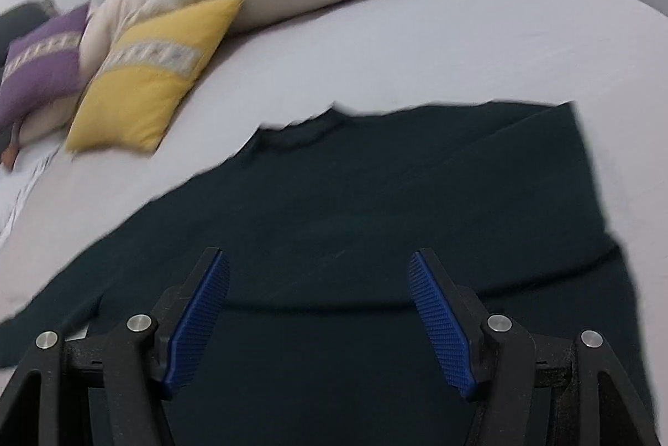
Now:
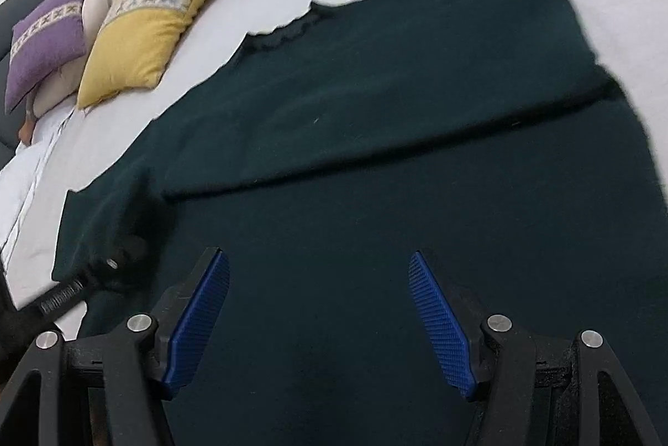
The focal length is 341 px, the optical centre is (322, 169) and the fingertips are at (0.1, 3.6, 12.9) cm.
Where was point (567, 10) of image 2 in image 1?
[583, 165]
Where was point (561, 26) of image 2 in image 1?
[576, 184]
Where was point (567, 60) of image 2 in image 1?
[578, 224]
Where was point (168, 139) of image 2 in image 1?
[173, 227]
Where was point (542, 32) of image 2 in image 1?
[558, 188]
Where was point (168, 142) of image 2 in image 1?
[173, 231]
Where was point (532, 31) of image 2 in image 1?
[549, 188]
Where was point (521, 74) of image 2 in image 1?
[536, 237]
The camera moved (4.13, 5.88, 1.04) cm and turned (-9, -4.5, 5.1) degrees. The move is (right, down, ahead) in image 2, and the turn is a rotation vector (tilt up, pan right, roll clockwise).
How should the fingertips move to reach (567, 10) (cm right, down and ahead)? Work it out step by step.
Match in image 1: (583, 165)
Lens distortion: too large to triangulate
Depth ≈ 18.5 cm
Right of the camera ≈ 18.3 cm
Down from the camera ≈ -11.9 cm
From the fingertips = (right, down, depth) - fingertips = (18.3, -11.9, 18.5) - (0.1, 3.6, 12.9) = (18.2, -15.5, 5.6) cm
If I closed now, would that point be between the fingertips? no
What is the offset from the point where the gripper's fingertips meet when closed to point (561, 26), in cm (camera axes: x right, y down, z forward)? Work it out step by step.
Match in image 1: (576, 184)
Lens distortion: too large to triangulate
Depth ≈ 18.0 cm
Right of the camera ≈ 16.8 cm
Down from the camera ≈ -10.0 cm
From the fingertips = (right, down, depth) - fingertips = (16.8, -10.0, 18.0) - (0.1, 3.6, 12.9) = (16.7, -13.6, 5.1) cm
If I closed now, would that point be between the fingertips? no
